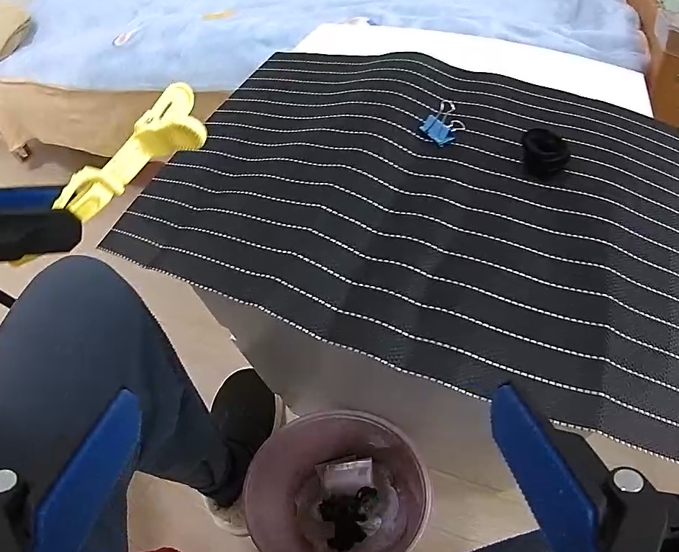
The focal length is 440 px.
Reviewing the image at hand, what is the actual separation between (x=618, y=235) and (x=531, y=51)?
0.838 feet

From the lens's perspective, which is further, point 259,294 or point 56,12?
point 56,12

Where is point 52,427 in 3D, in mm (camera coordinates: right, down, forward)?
(-177, 97, 224)

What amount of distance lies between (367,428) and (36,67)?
1.19 metres

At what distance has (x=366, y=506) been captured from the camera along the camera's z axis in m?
0.58

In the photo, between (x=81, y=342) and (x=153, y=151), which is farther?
(x=81, y=342)

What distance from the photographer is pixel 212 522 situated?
63.0cm

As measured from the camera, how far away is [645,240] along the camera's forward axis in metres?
0.25

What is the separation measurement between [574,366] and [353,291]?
0.13 metres

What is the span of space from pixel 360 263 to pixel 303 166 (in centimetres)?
10.2

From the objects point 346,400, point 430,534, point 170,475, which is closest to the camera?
point 170,475

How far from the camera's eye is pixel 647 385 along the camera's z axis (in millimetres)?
196

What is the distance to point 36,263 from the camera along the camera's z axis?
41.22 inches

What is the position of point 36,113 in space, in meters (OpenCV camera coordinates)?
(-0.872, -0.471, 1.001)

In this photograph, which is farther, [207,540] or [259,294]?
[207,540]

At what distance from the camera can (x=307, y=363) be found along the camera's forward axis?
468mm

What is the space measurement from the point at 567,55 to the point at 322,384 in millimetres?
468

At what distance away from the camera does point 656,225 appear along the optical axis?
25.3 centimetres

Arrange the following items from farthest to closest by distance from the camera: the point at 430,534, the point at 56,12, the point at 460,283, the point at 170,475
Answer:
the point at 56,12, the point at 430,534, the point at 170,475, the point at 460,283

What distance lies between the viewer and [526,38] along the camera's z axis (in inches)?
18.43

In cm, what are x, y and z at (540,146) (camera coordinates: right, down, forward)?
(14.7, -9.2, 28.9)

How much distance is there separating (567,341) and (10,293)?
4.275ft

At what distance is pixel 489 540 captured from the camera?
559mm
